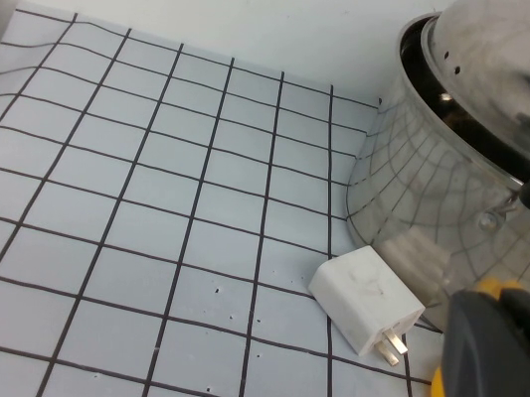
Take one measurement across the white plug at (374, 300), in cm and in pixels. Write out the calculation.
Physical size ≈ 5.0 cm
Endpoints: (340, 331), (399, 279)
Size in the image = √((399 − 340)² + (331 − 279)²) = 79 px
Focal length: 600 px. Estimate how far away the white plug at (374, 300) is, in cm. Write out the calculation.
Depth = focal length × physical size ÷ size in the image = 600 × 5.0 ÷ 79 = 38.0 cm
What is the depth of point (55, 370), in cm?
31.3
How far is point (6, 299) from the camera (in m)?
0.337
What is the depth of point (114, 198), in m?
0.415
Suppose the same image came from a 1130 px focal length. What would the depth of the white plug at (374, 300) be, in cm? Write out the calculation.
Depth = focal length × physical size ÷ size in the image = 1130 × 5.0 ÷ 79 = 71.5 cm
